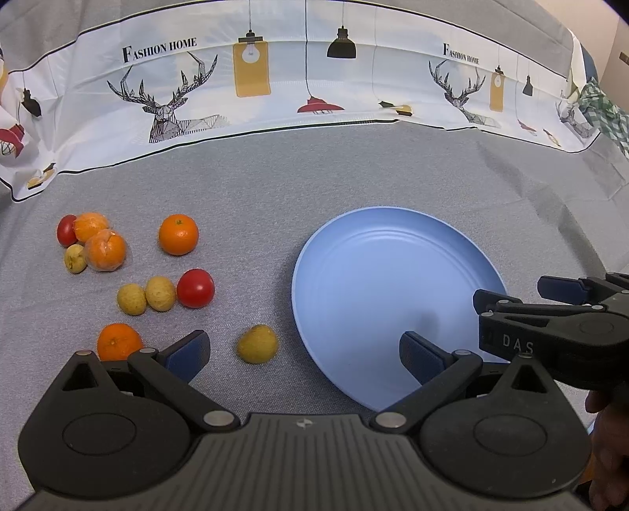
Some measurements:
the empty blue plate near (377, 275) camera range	25.8 centimeters
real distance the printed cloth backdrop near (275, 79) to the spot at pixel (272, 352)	46.5 centimeters
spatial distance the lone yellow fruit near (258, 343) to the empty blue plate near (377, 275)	12.4 centimeters
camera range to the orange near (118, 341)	17.3 centimeters
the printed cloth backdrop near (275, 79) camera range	44.8 centimeters
